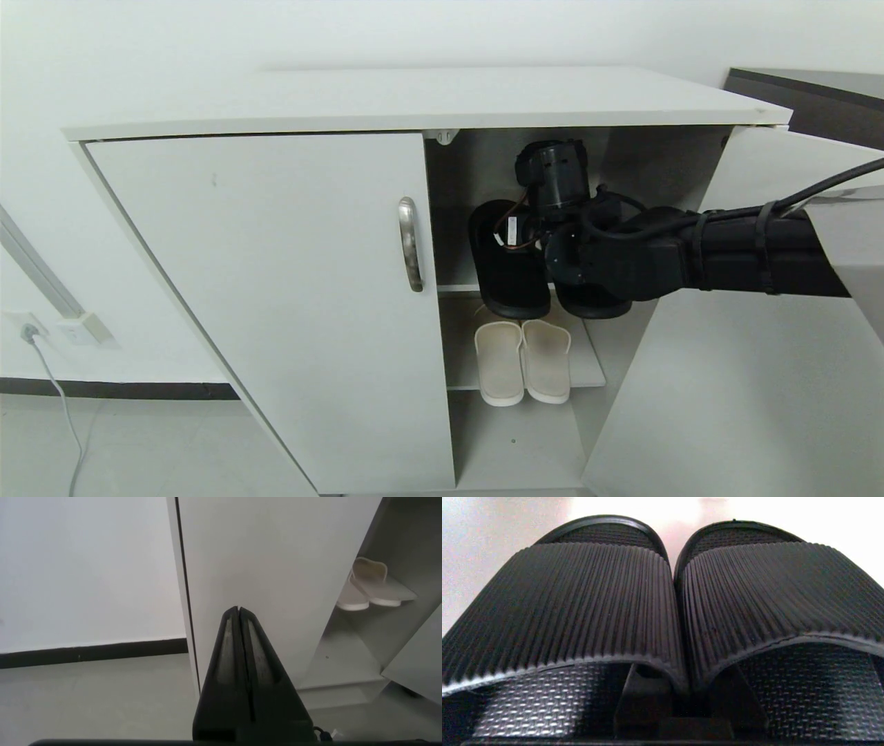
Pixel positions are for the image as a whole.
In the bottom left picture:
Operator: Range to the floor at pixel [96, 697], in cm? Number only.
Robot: 69.8
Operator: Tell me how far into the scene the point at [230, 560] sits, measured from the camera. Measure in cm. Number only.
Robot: 29.2
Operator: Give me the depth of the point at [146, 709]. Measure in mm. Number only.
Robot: 676
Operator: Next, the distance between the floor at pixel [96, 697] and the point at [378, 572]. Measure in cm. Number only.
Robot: 84.5
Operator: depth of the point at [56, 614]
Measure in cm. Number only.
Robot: 66.2
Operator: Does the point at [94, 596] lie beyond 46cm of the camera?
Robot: Yes
